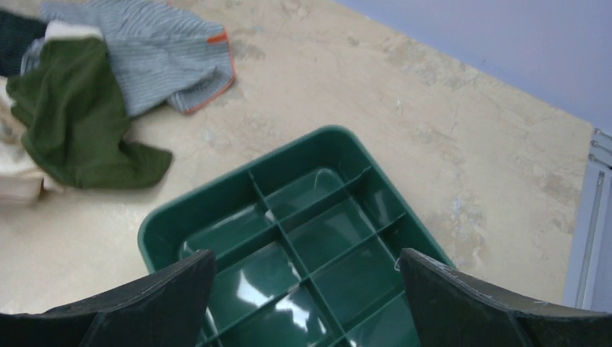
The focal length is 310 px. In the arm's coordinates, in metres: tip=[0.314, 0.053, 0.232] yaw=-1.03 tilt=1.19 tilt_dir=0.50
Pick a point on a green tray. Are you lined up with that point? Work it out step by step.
Green tray: pixel (304, 220)
Where the gripper would land if lowered straight down: (289, 298)
Error right in the picture ≈ 0.017 m
Error up in the picture ≈ 0.087 m
Picture right, in the arm's axes = (cos(yaw), sin(yaw)) = (cos(-1.03), sin(-1.03)) = (0.515, -0.857)
Picture up, in the arm's axes = (-sin(yaw), cos(yaw)) = (0.857, 0.515)
Move = error right × picture right + error up × picture up = 0.017 × (0.515, -0.857) + 0.087 × (0.857, 0.515) = (0.083, 0.030) m
Target = tip + move = (0.314, 0.053) + (0.083, 0.030) = (0.397, 0.083) m
Distance to move = √(0.083² + 0.030²) = 0.088 m
Lined up (within 0.02 m)? 0.088 ≥ 0.02, so no
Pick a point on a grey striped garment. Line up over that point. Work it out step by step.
Grey striped garment: pixel (172, 68)
Where the gripper would land if lowered straight down: (289, 298)
Error right in the picture ≈ -0.164 m
Error up in the picture ≈ 0.287 m
Picture right, in the arm's axes = (cos(yaw), sin(yaw)) = (cos(-1.03), sin(-1.03)) = (0.515, -0.857)
Picture up, in the arm's axes = (-sin(yaw), cos(yaw)) = (0.857, 0.515)
Move = error right × picture right + error up × picture up = -0.164 × (0.515, -0.857) + 0.287 × (0.857, 0.515) = (0.161, 0.288) m
Target = tip + move = (0.314, 0.053) + (0.161, 0.288) = (0.475, 0.341) m
Distance to move = √(0.161² + 0.288²) = 0.330 m
Lined up to begin with (within 0.02 m)? 0.330 ≥ 0.02, so no
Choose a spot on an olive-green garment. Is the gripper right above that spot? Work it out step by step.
Olive-green garment: pixel (68, 108)
Where the gripper would land if lowered straight down: (289, 298)
Error right in the picture ≈ -0.250 m
Error up in the picture ≈ 0.191 m
Picture right, in the arm's axes = (cos(yaw), sin(yaw)) = (cos(-1.03), sin(-1.03)) = (0.515, -0.857)
Picture up, in the arm's axes = (-sin(yaw), cos(yaw)) = (0.857, 0.515)
Move = error right × picture right + error up × picture up = -0.250 × (0.515, -0.857) + 0.191 × (0.857, 0.515) = (0.035, 0.313) m
Target = tip + move = (0.314, 0.053) + (0.035, 0.313) = (0.349, 0.366) m
Distance to move = √(0.035² + 0.313²) = 0.315 m
Lined up (within 0.02 m)? 0.315 ≥ 0.02, so no
